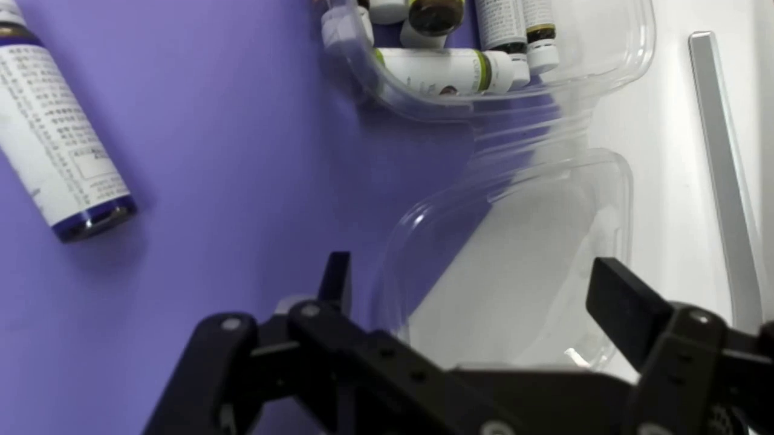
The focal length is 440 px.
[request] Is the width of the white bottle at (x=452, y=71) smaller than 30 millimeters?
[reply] Yes.
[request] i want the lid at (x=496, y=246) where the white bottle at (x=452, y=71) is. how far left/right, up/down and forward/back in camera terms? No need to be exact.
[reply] Left 31 millimeters; up 83 millimeters; back 44 millimeters.
